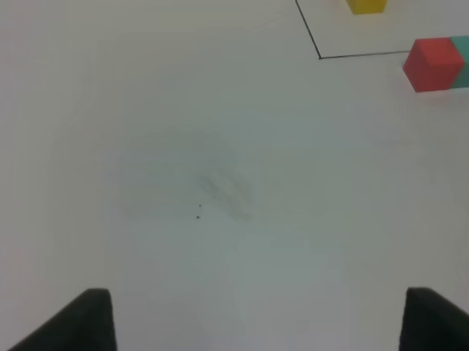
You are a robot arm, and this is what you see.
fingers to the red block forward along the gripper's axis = 15.1 in
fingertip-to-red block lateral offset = 7.2 in right
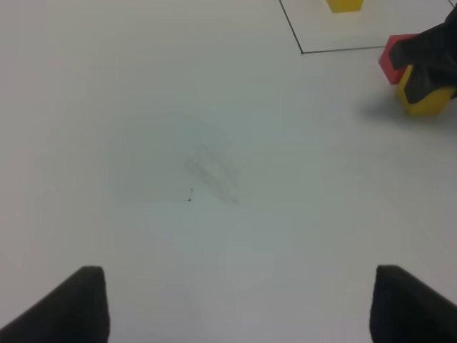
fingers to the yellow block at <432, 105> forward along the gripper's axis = 13.9 in
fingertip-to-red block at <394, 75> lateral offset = 7.2 in right
